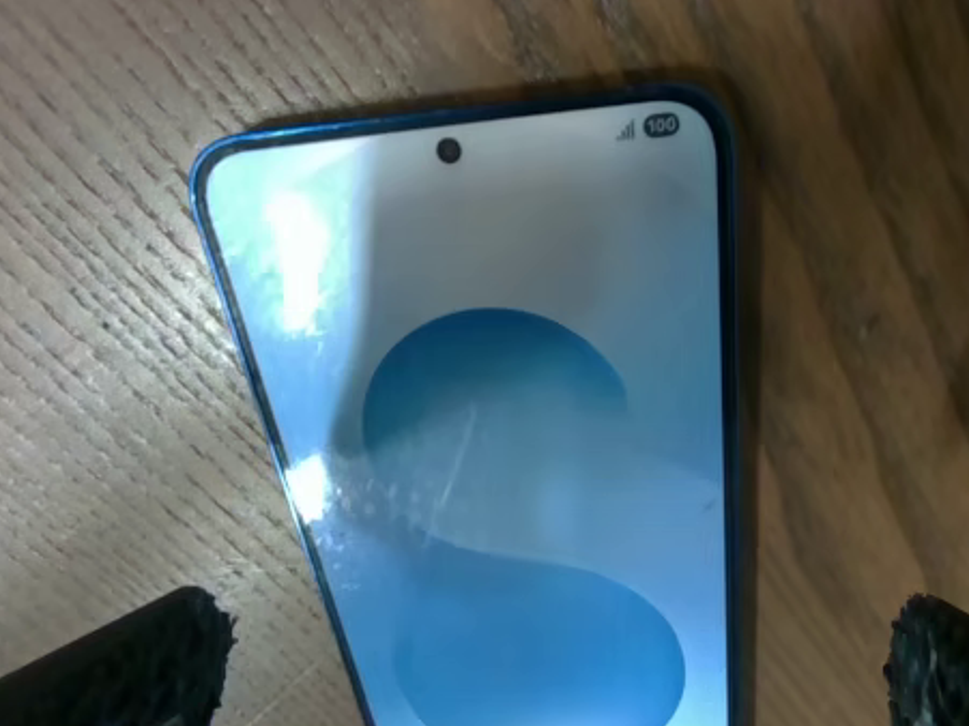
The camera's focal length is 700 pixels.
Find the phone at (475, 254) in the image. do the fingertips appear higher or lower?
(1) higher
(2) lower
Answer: (2)
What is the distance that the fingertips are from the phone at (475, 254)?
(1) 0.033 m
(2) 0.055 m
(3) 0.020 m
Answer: (2)
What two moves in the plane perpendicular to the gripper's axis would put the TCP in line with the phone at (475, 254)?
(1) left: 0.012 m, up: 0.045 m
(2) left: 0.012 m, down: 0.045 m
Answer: (1)
